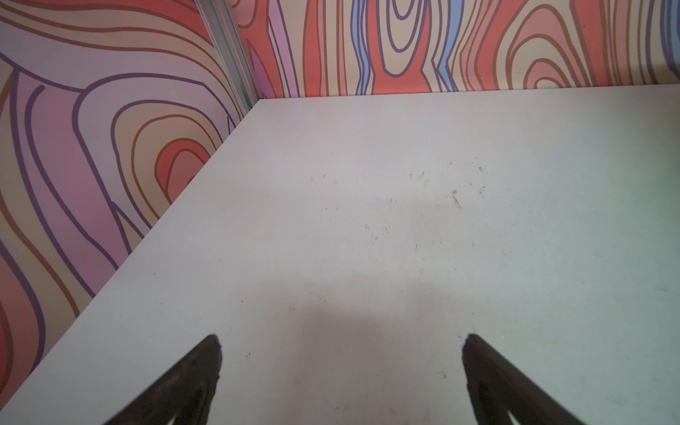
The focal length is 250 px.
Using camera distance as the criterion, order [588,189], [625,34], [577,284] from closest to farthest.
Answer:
[577,284] < [588,189] < [625,34]

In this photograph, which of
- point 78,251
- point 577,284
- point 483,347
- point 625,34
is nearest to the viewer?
point 483,347

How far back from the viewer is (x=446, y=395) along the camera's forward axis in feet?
0.462

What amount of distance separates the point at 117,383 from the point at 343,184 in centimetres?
23.0

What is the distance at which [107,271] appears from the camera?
277mm

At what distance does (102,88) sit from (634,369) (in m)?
0.475

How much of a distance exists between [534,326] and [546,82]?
365 mm

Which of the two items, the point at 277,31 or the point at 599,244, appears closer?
the point at 599,244

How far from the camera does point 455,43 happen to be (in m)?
0.352

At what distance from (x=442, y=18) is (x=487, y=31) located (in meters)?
0.064

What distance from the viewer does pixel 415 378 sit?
5.83 inches

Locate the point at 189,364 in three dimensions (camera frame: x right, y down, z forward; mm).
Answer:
(-47, 44, 78)

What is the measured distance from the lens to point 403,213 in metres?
0.228

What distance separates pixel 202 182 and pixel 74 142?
11.4cm

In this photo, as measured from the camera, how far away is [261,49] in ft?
1.378

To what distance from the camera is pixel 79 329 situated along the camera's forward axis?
203mm

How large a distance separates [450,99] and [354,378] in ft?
1.132

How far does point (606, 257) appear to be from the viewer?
0.175 metres

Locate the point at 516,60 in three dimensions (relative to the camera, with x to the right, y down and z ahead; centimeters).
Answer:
(25.2, -20.3, 34.8)

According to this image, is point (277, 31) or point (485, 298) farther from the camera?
point (277, 31)

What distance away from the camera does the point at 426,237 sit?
20.9 centimetres

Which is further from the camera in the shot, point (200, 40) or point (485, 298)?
point (200, 40)

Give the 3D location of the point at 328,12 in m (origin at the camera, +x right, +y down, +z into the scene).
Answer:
(-0.017, -0.277, 0.363)
